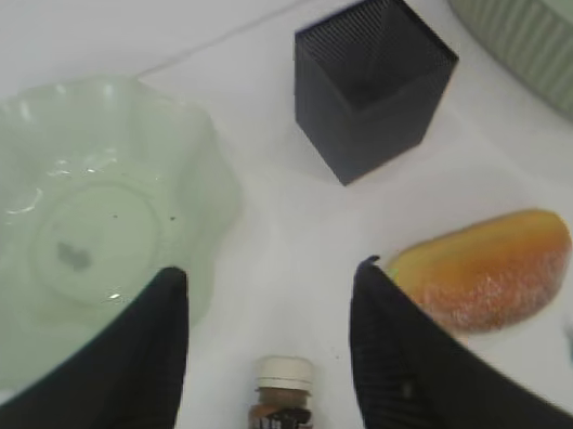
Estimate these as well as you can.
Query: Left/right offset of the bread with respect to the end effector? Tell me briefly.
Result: 4.7 in right or so.
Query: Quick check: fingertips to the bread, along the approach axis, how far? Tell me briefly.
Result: 6.2 in ahead.
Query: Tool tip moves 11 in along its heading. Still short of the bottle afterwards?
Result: Nope
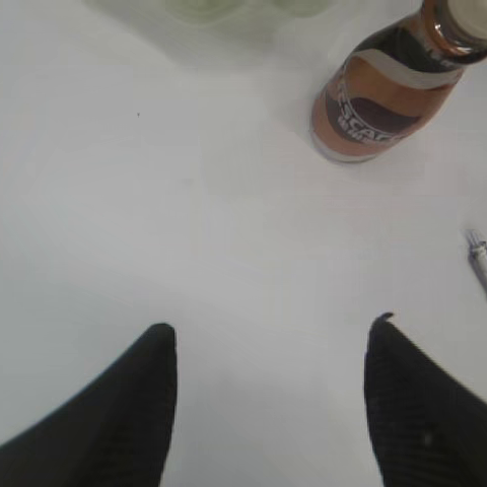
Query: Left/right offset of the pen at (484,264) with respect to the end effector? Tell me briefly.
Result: 5.9 in right or so.
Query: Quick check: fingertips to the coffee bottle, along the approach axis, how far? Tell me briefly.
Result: 6.0 in ahead.
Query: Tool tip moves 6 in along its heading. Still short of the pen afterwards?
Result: Yep
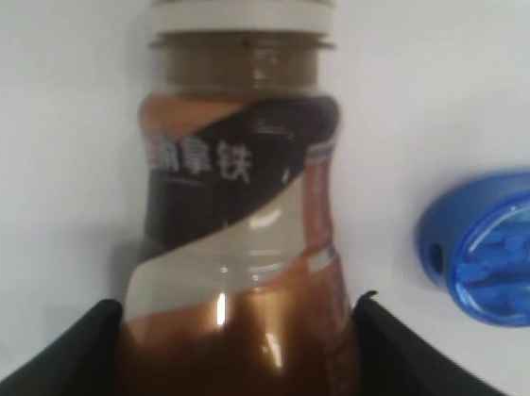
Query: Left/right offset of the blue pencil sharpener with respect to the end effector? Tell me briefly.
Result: 2.2 in right or so.
